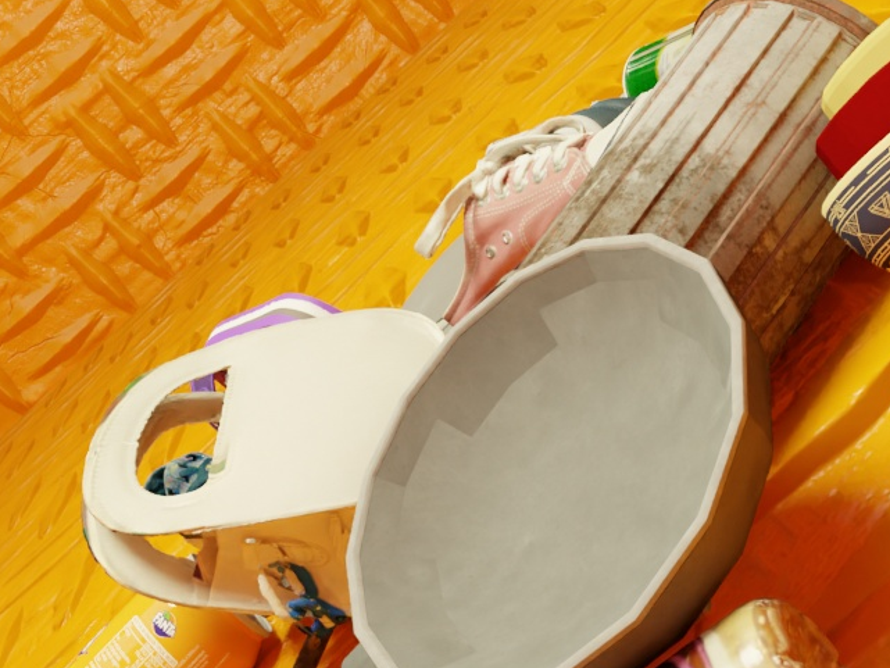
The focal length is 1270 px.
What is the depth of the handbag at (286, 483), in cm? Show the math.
Edge pixels: (97, 560), (444, 330)
Real size ≈ 22.6 cm
Apparent size = √((444 − 97)² + (560 − 330)²) = 416 px
Distance from the camera = focal length × real size / apparent size = 1270 × 22.6 / 416 = 69.0 cm
